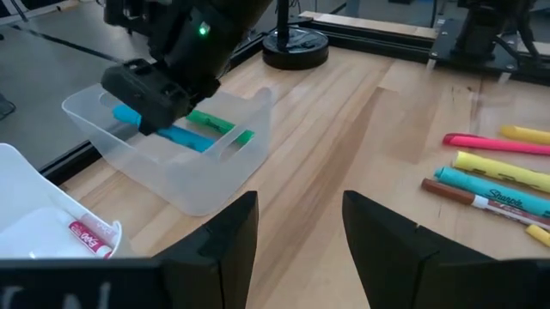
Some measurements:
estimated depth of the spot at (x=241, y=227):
7 cm.
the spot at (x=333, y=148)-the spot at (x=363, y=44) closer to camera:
The spot at (x=333, y=148).
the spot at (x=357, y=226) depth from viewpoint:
9 cm.
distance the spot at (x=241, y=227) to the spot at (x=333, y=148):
28 cm.
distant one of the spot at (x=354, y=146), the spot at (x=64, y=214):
The spot at (x=354, y=146).
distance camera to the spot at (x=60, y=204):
26 cm.
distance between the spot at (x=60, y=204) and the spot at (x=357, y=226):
29 cm.
